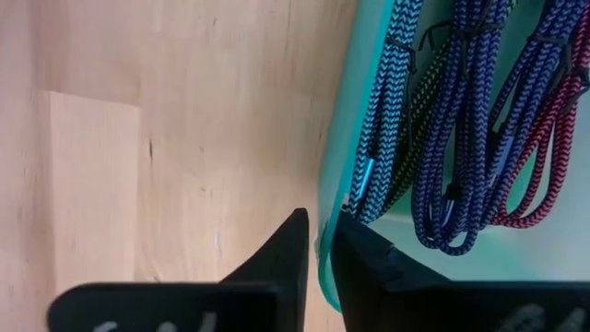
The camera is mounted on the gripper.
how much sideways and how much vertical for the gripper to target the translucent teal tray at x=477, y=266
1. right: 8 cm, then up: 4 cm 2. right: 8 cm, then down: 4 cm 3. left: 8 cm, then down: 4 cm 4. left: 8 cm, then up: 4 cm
2
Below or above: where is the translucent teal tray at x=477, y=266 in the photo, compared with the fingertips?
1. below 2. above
1
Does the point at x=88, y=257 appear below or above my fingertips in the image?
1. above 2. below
2
